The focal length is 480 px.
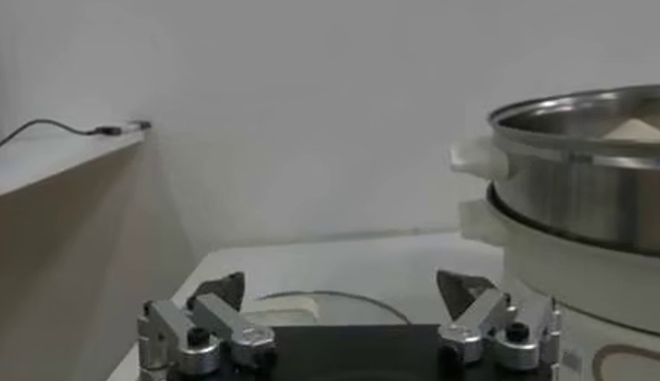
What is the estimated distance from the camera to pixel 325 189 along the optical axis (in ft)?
2.515

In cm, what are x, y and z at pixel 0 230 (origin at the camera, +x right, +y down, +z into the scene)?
(-57.8, 7.0, 82.6)

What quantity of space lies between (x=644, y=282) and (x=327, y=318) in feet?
1.080

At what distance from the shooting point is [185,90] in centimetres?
74.0

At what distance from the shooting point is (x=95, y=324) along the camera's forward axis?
862 millimetres

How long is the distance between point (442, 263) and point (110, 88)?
572 mm

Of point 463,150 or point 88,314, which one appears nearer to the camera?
point 463,150

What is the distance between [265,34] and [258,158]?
191mm

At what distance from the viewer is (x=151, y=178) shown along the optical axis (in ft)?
2.567

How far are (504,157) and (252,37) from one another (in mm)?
460

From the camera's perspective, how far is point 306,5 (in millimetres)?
691

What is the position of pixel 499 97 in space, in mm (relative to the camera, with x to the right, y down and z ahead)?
(249, -137, 706)

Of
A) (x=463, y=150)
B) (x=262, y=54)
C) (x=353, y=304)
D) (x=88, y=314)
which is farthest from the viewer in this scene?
(x=88, y=314)

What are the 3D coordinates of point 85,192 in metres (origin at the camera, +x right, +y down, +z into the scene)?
(-0.412, 0.003, 0.797)

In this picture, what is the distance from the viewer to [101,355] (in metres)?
0.879

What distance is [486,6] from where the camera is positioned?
0.672 m

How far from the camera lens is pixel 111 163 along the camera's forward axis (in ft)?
2.555

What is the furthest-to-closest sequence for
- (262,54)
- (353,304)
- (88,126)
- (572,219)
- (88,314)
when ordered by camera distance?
1. (88,314)
2. (88,126)
3. (262,54)
4. (353,304)
5. (572,219)

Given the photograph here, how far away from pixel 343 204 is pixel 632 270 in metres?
0.493

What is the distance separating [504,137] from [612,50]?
0.422 meters

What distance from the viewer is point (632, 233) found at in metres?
0.303

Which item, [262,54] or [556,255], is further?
[262,54]
